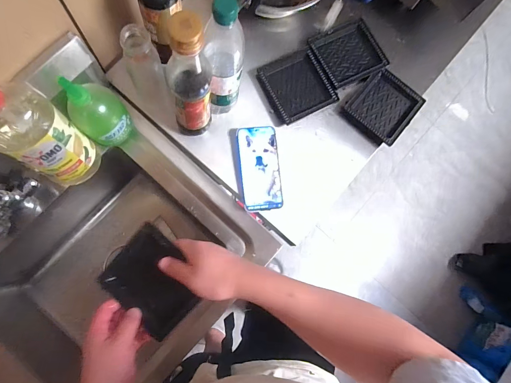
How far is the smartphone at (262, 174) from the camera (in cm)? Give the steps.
Edge pixels: (254, 127), (264, 211)
Actual size parallel to the image plane ≈ 16.5 cm
Size in pixels = √((264 − 254)² + (211 − 127)²) = 85 px
Focal length ≈ 290 px
Distance from the camera = focal length × actual size ÷ size in pixels = 290 × 16.5 ÷ 85 = 56.3 cm
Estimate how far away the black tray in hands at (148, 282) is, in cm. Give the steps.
Edge pixels: (121, 247), (188, 314)
Actual size parallel to the image plane ≈ 13.7 cm
Size in pixels = √((188 − 121)² + (314 − 247)²) = 95 px
Distance from the camera = focal length × actual size ÷ size in pixels = 290 × 13.7 ÷ 95 = 41.8 cm
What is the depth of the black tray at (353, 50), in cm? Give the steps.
Edge pixels: (336, 27), (366, 78)
Actual size parallel to the image plane ≈ 12.6 cm
Size in pixels = √((366 − 336)² + (78 − 27)²) = 59 px
Distance from the camera = focal length × actual size ÷ size in pixels = 290 × 12.6 ÷ 59 = 61.9 cm
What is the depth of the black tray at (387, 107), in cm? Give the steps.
Edge pixels: (402, 81), (361, 132)
Actual size parallel to the image plane ≈ 13.6 cm
Size in pixels = √((402 − 361)² + (132 − 81)²) = 65 px
Distance from the camera = focal length × actual size ÷ size in pixels = 290 × 13.6 ÷ 65 = 60.7 cm
